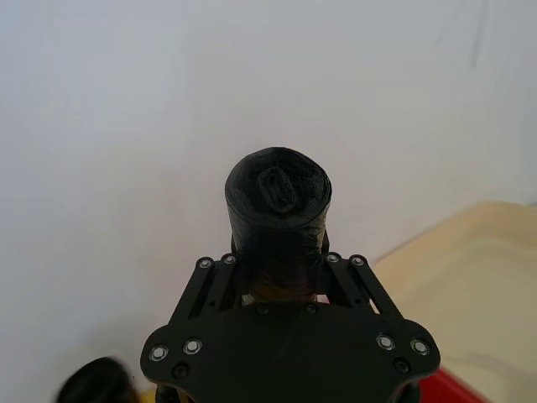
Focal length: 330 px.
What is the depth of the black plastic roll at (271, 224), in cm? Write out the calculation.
True span ≈ 4.1 cm
Edges: (231, 224), (325, 224)
Span in pixels = 325 - 231 = 94 px
Distance from the camera = focal length * true span / span in pixels = 330 * 4.1 / 94 = 14.4 cm
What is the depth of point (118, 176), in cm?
24.5
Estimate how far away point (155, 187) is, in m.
0.263
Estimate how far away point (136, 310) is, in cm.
28.0
